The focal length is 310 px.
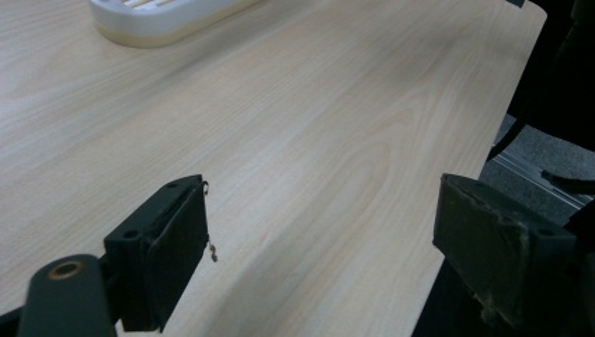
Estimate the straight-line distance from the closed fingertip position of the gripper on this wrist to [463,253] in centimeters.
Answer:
5.0

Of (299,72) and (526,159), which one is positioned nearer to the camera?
(299,72)

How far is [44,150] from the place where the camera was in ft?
0.51

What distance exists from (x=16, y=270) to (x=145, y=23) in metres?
0.16

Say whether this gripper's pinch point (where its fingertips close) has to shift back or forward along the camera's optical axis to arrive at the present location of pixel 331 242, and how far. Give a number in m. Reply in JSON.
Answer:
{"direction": "forward", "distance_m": 0.043}

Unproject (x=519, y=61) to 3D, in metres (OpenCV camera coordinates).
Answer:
(0.226, -0.110, 0.307)

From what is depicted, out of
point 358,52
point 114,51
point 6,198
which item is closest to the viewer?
point 6,198

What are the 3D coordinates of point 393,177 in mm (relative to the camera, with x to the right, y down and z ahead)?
(59, 5, 188)

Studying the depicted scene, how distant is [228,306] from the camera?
5.11 inches

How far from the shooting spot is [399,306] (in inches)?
5.66

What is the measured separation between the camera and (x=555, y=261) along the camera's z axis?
0.197 feet

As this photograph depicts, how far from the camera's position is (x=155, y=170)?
0.16 m

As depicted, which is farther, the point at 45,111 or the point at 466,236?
the point at 45,111

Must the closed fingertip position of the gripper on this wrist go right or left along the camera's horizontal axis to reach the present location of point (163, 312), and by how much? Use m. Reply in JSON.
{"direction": "left", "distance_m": 0.040}

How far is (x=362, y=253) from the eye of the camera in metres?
0.16

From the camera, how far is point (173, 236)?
7.4 centimetres

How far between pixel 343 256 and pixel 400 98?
139 millimetres

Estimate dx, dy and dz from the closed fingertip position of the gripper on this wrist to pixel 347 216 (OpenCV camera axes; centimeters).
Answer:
(1.7, 1.9, 5.3)

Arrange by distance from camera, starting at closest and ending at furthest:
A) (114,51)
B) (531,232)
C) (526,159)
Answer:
(531,232)
(114,51)
(526,159)

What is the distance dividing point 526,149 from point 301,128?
136.7 centimetres

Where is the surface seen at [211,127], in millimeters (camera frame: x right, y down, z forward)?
(-52, -25, 184)

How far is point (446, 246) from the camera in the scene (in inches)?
3.44

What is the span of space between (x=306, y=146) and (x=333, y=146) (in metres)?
0.02

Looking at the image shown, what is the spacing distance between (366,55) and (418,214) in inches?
5.90

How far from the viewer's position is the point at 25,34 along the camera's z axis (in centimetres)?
20.0

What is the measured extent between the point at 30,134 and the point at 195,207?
0.14 m

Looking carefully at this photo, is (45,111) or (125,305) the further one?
(45,111)
